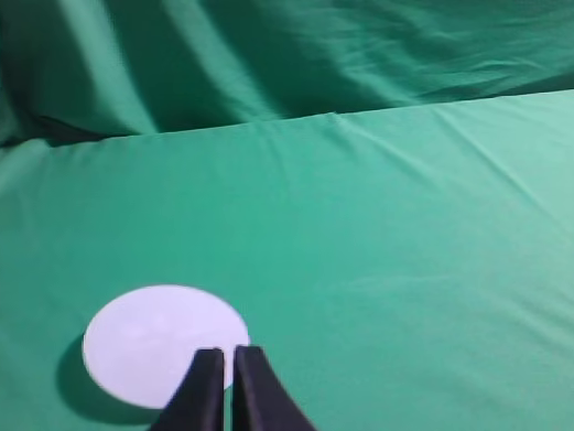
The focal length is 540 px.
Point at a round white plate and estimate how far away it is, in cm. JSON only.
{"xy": [141, 342], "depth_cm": 38.5}
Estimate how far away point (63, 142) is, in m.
0.72
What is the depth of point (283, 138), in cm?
68.3
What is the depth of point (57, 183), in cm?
62.3
